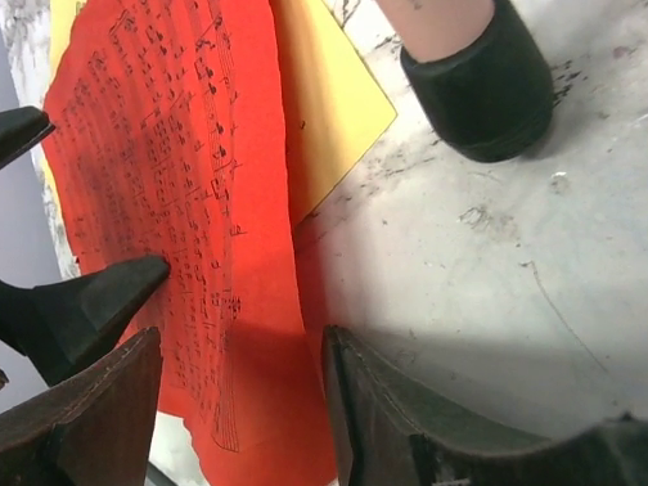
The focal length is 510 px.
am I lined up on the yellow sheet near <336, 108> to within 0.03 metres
No.
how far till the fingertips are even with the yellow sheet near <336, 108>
3.7 centimetres from the fingertips.
